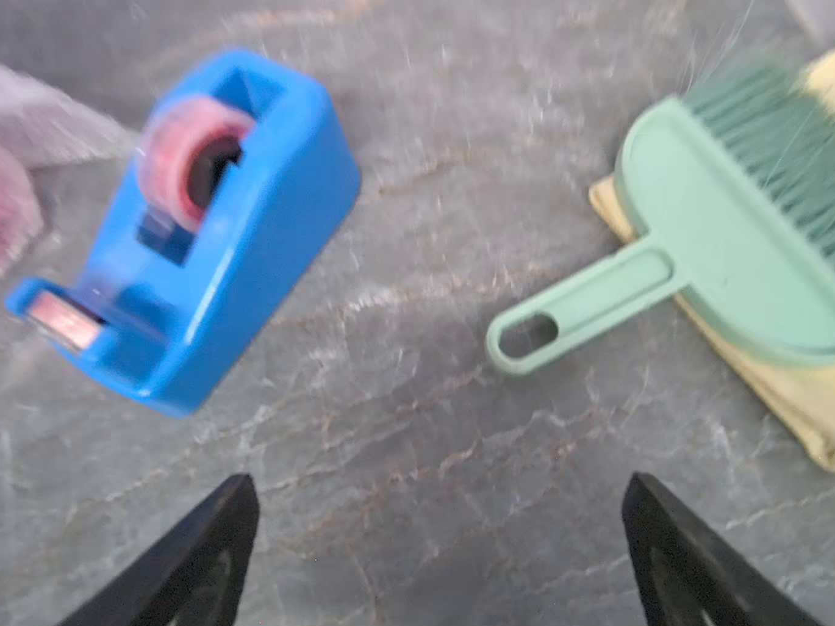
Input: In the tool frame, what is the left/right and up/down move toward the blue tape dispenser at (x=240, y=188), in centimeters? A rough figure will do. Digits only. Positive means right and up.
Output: -6, +5
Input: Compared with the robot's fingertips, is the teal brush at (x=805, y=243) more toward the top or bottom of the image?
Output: top
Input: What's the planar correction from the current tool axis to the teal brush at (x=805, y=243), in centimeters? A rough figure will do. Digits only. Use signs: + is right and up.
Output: +15, +2
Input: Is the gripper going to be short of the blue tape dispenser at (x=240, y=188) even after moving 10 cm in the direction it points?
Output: nope
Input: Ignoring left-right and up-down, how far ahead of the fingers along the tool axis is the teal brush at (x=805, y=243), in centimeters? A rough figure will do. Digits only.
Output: 9
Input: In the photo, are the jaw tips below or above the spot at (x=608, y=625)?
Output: above
